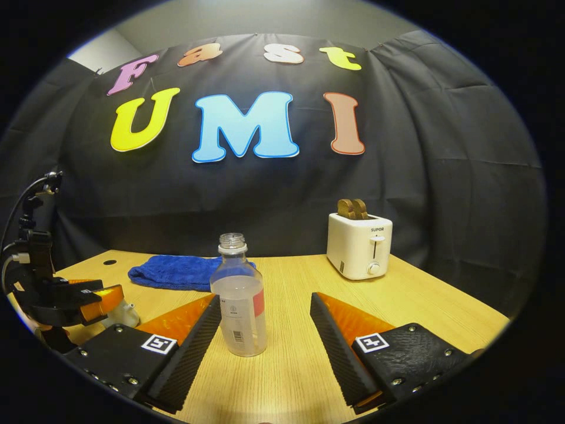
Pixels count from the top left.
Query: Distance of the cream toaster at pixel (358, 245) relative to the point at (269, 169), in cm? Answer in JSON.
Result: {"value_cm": 40.6}
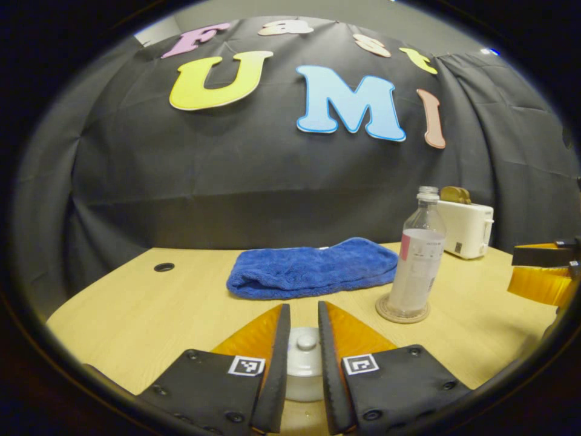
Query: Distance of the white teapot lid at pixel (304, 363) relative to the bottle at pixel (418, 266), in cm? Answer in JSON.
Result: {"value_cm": 20.0}
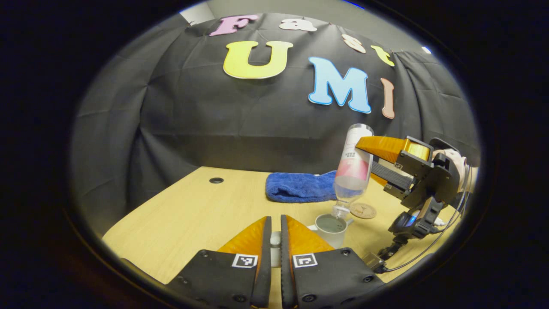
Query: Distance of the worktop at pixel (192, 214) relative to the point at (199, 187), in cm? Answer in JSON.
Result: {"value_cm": 16.9}
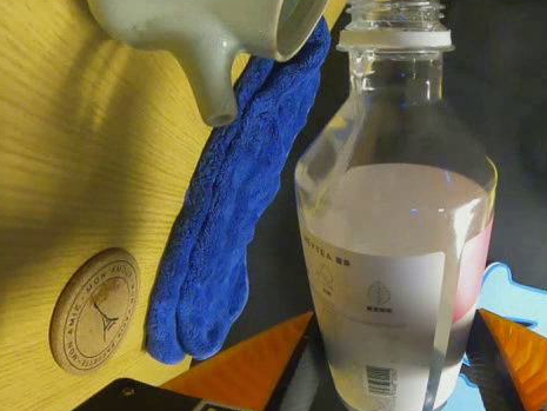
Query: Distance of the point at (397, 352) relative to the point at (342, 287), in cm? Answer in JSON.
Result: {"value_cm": 3.1}
